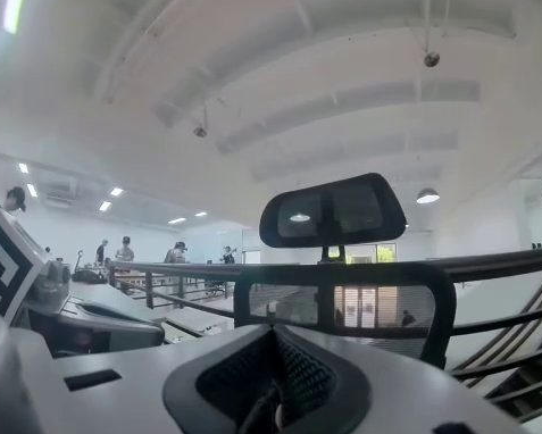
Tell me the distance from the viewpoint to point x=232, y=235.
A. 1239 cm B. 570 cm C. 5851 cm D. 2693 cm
B

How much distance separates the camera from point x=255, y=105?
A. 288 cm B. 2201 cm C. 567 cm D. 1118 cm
A

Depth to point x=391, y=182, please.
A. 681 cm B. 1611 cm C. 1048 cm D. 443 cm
D

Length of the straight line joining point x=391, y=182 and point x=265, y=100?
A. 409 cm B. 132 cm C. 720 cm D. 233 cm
A

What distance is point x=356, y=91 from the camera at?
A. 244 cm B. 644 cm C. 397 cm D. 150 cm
A

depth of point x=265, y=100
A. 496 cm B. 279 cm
B

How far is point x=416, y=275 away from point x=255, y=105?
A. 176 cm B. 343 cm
B

